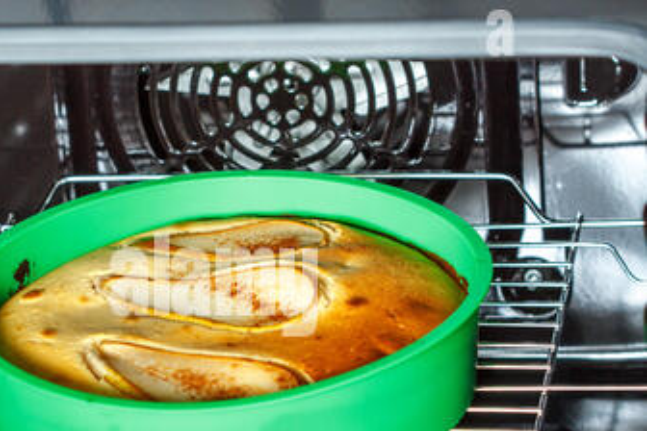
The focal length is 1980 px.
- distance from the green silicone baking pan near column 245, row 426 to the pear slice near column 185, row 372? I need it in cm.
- approx. 7.3 centimeters
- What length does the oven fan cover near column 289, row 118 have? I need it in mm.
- approx. 234 millimeters
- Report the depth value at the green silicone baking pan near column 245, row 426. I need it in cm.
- approx. 89.7 centimeters
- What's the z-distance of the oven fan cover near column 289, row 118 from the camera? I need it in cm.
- approx. 123.4 centimeters
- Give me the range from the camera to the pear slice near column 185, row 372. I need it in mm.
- approx. 960 millimeters
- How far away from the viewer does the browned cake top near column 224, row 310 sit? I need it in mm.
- approx. 1016 millimeters
